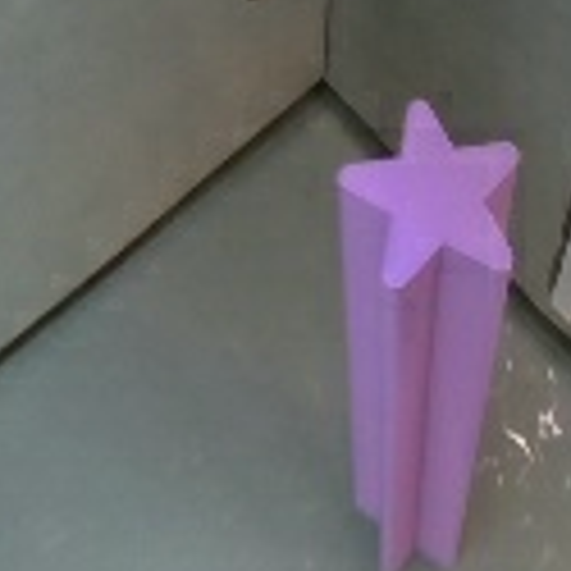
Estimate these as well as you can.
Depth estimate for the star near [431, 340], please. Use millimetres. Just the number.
181
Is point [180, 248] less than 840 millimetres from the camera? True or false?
True.
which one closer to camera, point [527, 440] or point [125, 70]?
point [527, 440]
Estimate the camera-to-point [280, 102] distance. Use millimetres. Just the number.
377
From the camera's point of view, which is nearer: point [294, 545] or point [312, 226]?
point [294, 545]
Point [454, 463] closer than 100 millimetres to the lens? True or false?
False.
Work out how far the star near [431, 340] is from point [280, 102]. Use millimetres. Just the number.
217
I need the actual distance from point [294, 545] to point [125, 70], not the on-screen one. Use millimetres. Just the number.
181
